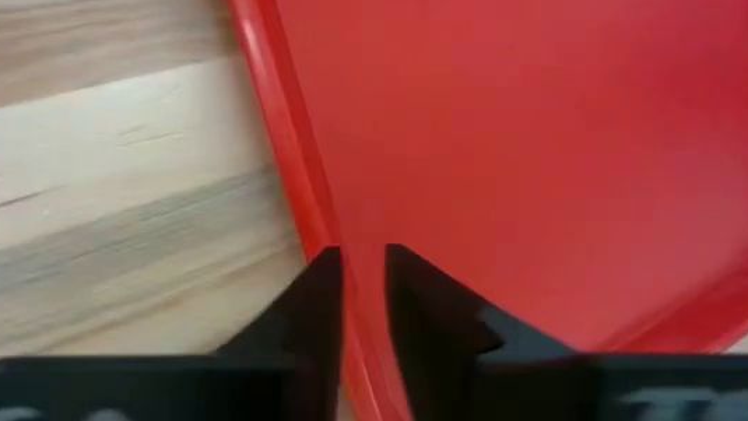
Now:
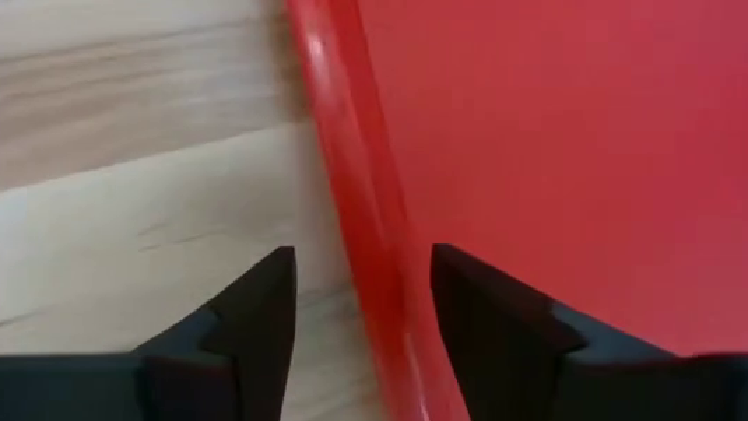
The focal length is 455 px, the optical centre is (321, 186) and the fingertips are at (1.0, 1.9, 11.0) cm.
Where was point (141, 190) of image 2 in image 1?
[120, 103]
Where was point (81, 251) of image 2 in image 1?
[79, 145]
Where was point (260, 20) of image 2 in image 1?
out of view
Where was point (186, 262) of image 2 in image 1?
[158, 153]
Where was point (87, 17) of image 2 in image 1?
out of view
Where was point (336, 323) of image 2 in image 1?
[263, 196]
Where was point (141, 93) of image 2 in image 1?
[114, 34]
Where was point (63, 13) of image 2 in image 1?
out of view
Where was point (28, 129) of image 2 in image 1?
[33, 59]
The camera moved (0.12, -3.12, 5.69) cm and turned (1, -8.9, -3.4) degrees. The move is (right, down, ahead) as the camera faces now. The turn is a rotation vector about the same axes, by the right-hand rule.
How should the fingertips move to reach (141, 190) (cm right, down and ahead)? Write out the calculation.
Match in image 1: (120, 103)
Lens distortion: small
Corrected for the turn = (120, 103) rotated by (-1, 8.9, 3.4) degrees = (205, 106)
Shift in y = 106 − 190 = -84 px
Pixels from centre = 106 − 186 = -80 px
Depth = (focal length × move down − pixels from centre × move ahead) ÷ shift = (455 × (-3.12) − (-80) × 5.69) ÷ (-84) = (-1419.6 − (-455.2)) ÷ (-84) = -964.4 ÷ (-84) = 11.5 cm
Right of the camera = (x − centre x) × depth ÷ focal length = (141 − 321) × 11.5 ÷ 455 = -4.5 cm
Down from the camera = (y − centre y) × depth ÷ focal length = (190 − 186) × 11.5 ÷ 455 = 0.1 cm
Offset = (right, down, depth) − fingertips = (-4.5, 0.1, 11.5) − (1.0, 1.9, 11.0) = (-5.5, -1.8, 0.5) cm
If I closed now, would that point be between the fingertips? no
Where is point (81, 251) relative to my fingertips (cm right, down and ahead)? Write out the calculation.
Match in image 1: (79, 145)
Lens distortion: small
Corrected for the turn = (79, 145) rotated by (-1, 8.9, 3.4) degrees = (166, 144)
Shift in y = 144 − 251 = -107 px
Pixels from centre = 144 − 186 = -42 px
Depth = (focal length × move down − pixels from centre × move ahead) ÷ shift = (455 × (-3.12) − (-42) × 5.69) ÷ (-107) = (-1419.6 − (-238.98)) ÷ (-107) = -1180.62 ÷ (-107) = 11.0 cm
Right of the camera = (x − centre x) × depth ÷ focal length = (81 − 321) × 11.0 ÷ 455 = -5.8 cm
Down from the camera = (y − centre y) × depth ÷ focal length = (251 − 186) × 11.0 ÷ 455 = 1.6 cm
Offset = (right, down, depth) − fingertips = (-5.8, 1.6, 11.0) − (1.0, 1.9, 11.0) = (-6.8, -0.3, 0.0) cm
If I closed now, would that point be between the fingertips? no
